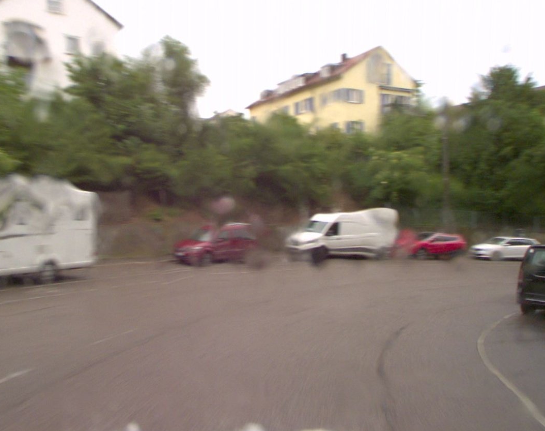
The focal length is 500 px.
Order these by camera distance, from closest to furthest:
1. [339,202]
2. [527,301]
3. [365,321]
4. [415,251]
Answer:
[365,321] < [527,301] < [415,251] < [339,202]

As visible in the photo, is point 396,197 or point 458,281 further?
point 396,197

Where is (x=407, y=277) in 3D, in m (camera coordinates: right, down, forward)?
(5.30, 2.52, 21.27)

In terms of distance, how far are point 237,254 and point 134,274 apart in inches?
273

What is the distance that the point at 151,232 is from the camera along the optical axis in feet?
81.2

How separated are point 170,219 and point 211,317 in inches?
670

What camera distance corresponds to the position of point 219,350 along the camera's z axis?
7098 millimetres

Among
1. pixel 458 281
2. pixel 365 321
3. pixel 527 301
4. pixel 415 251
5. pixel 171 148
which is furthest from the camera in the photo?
pixel 415 251

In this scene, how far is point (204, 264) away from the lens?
852 inches

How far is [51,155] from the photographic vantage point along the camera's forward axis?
20974mm

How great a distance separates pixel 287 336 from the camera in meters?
8.62

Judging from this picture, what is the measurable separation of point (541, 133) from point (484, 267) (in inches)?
597

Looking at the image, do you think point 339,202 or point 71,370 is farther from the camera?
point 339,202

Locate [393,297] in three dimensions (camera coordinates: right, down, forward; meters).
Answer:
(3.48, 2.44, 15.50)

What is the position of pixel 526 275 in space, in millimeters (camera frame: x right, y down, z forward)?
(6222, 1533, 13644)

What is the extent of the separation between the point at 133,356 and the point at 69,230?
31.7 feet

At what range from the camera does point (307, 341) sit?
27.5 ft

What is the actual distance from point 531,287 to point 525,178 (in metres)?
24.8

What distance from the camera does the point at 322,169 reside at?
3240 cm

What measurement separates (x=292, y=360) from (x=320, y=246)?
800 inches

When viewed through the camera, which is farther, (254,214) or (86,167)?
(254,214)

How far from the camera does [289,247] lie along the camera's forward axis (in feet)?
90.0

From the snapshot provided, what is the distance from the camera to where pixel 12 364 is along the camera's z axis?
5558 millimetres
